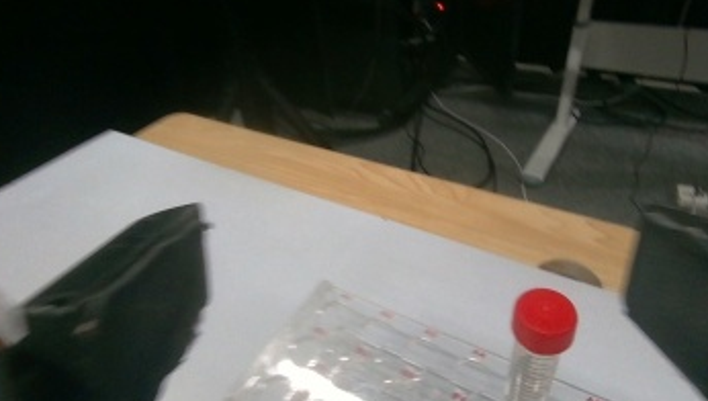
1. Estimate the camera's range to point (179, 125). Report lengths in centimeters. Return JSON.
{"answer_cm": 61.1}
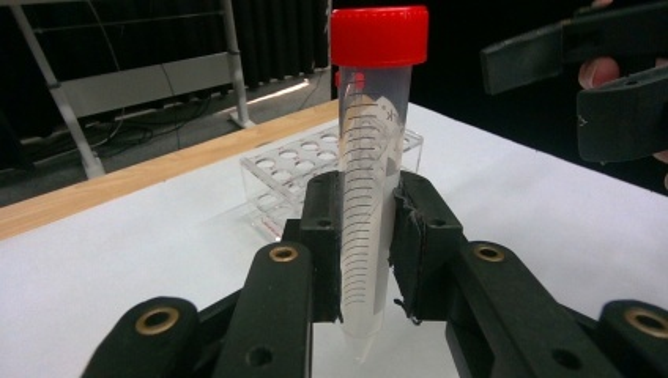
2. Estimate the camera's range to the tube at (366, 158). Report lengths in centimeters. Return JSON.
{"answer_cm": 7.5}
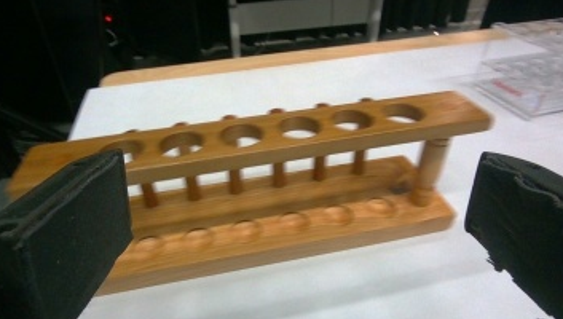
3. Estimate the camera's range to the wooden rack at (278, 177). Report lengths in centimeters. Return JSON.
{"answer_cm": 24.7}
